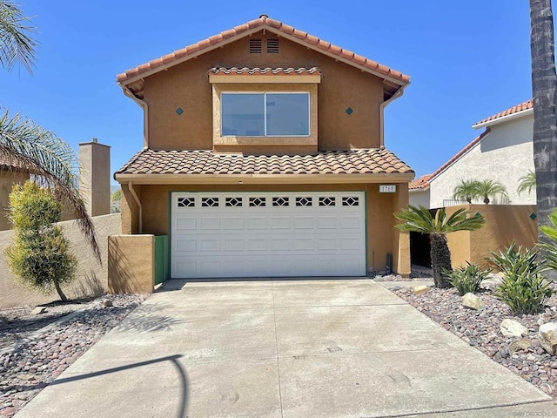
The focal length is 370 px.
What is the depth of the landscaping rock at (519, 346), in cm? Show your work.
Edges: (508, 347), (530, 341)
Physical size ≈ 30.4 cm
Apparent size = √((530 − 508)² + (347 − 341)²) = 23 px
Depth = focal length × physical size / apparent size = 370 × 30.4 / 23 = 489.0 cm
